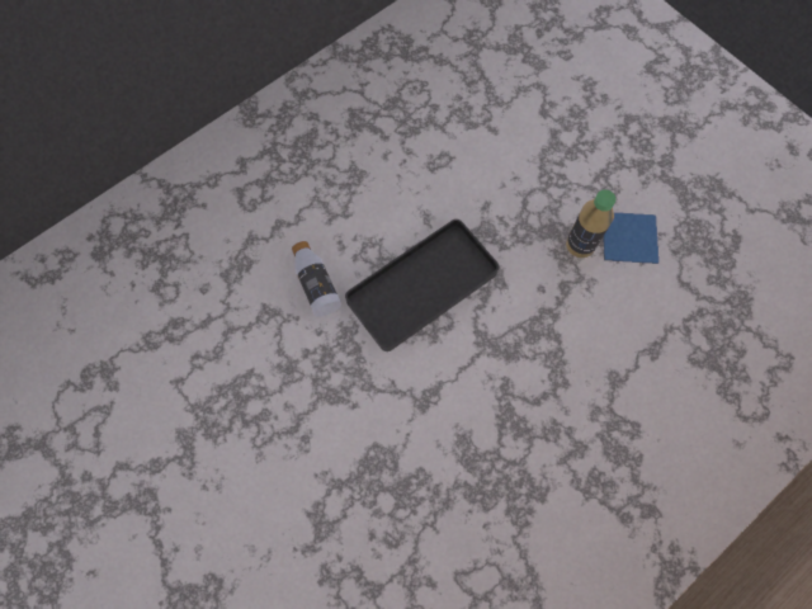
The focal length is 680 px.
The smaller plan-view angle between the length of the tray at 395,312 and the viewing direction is 54 degrees.
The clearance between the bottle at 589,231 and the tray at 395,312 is 5 inches.
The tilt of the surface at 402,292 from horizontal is 0 degrees.
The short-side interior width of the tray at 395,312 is 4 inches.
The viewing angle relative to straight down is 21 degrees.
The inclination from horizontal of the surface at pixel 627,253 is 1 degree.
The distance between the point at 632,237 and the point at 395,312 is 17 inches.
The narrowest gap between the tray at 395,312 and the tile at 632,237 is 7 inches.
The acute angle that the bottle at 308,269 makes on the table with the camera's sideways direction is 65 degrees.
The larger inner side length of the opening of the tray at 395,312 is 9 inches.
